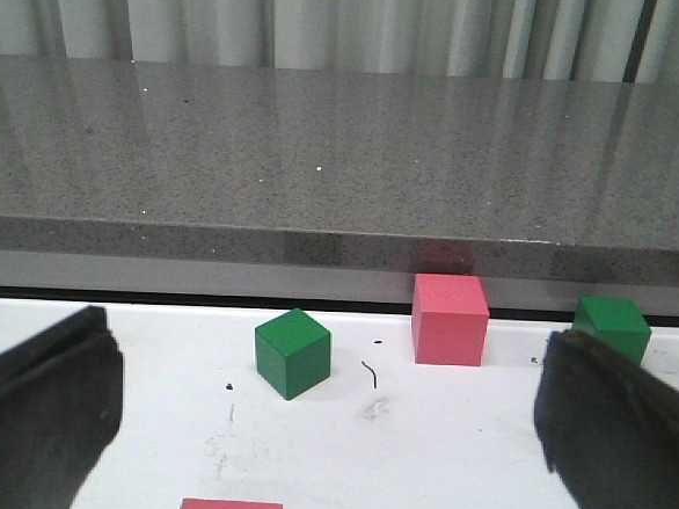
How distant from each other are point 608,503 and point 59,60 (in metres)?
1.222

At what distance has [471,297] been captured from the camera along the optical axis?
1.699 feet

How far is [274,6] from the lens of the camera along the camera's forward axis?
1.045 metres

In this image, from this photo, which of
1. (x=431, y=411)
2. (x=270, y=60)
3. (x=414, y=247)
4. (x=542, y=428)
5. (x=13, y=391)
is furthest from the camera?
(x=270, y=60)

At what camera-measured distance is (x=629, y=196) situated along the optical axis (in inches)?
24.84

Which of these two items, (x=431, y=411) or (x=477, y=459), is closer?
(x=477, y=459)

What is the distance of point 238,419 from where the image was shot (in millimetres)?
471

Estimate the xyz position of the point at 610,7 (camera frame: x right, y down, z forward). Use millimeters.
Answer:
(493, -450, 1022)

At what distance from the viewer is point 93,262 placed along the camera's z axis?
0.582 m

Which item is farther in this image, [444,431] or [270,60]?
[270,60]

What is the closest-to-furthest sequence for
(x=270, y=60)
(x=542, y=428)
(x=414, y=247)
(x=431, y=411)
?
(x=542, y=428), (x=431, y=411), (x=414, y=247), (x=270, y=60)

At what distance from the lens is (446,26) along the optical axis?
3.487ft

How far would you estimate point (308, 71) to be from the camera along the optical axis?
1081mm

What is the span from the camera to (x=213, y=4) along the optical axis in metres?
1.047

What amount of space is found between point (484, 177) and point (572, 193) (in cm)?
9.8

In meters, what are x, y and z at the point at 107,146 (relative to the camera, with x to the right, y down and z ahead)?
(-0.291, -0.135, 0.713)

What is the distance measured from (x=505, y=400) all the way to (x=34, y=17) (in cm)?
111.5

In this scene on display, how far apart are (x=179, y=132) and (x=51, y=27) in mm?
569

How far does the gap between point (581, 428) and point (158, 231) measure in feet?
1.697

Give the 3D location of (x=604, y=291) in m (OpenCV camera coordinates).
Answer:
(0.263, 0.037, 0.569)

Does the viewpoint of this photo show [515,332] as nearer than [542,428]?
No

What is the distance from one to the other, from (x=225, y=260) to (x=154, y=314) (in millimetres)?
92

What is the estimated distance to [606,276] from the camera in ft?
1.828
